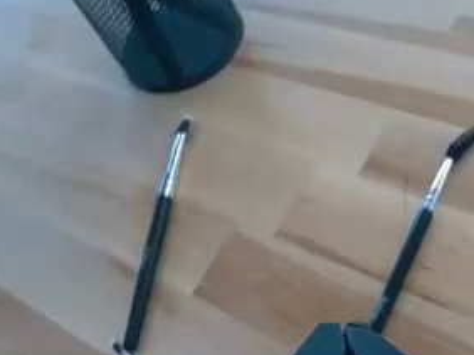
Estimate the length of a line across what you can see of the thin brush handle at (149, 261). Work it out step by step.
True span ≈ 8.2 cm
Edge pixels: (127, 350), (166, 197)
Span in pixels = sqrt((166 - 127)^2 + (350 - 197)^2) = 158 px
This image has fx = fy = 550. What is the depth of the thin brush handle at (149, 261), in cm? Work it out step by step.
Depth = focal length * true span / span in pixels = 550 * 8.2 / 158 = 28.5 cm
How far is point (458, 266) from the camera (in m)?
0.237
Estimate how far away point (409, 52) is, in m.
0.298
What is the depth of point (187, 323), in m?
0.257
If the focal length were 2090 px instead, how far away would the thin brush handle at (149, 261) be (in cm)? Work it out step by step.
Depth = focal length * true span / span in pixels = 2090 * 8.2 / 158 = 108.5 cm
